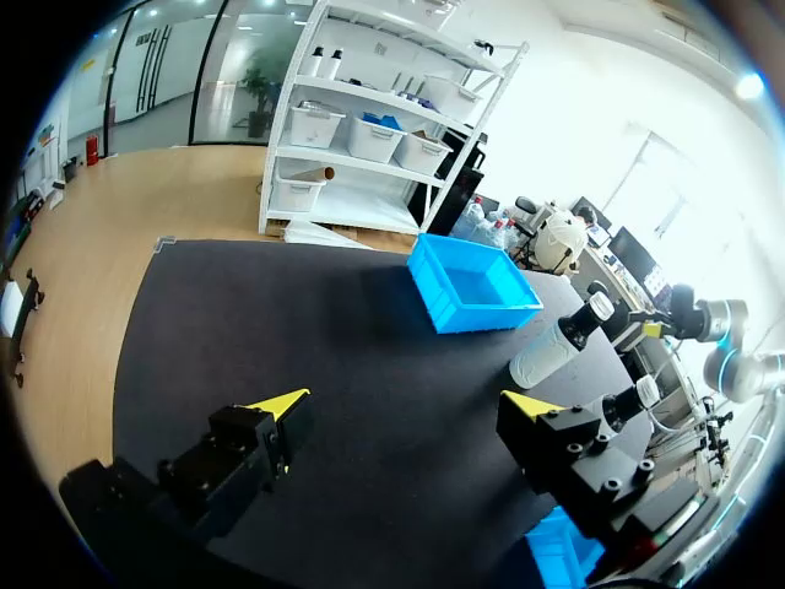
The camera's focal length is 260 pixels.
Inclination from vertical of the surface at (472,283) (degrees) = 89
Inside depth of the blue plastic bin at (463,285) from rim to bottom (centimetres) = 6.7
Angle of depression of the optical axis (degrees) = 41
